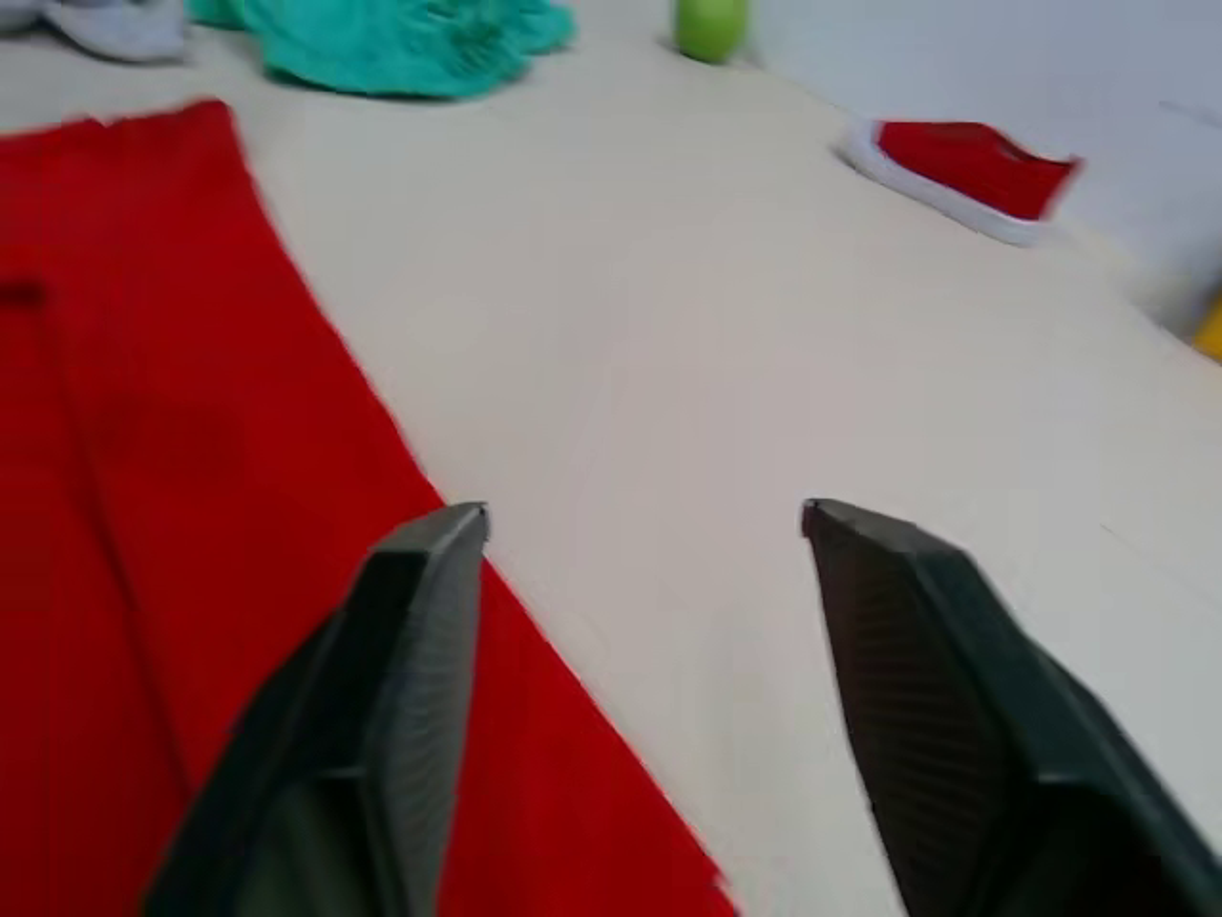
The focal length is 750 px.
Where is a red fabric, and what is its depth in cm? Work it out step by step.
Position in the image: (986, 176)
Opposite edges: (880, 126), (1059, 193)
Span in pixels = √((1059 − 880)² + (193 − 126)²) = 191 px
Real span ≈ 13.5 cm
Depth = focal length × real span ÷ span in pixels = 750 × 13.5 ÷ 191 = 53.0 cm
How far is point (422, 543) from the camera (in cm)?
8.0
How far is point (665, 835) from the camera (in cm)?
15.1
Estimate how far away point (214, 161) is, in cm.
33.3
